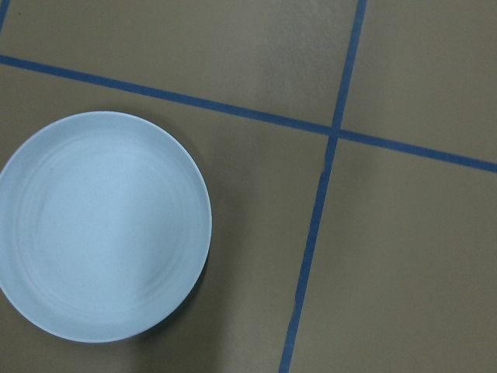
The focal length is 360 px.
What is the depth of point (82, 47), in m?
0.41
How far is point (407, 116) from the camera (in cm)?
39.7
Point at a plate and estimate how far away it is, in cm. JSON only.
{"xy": [106, 217], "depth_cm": 38.5}
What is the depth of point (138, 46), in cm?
40.8
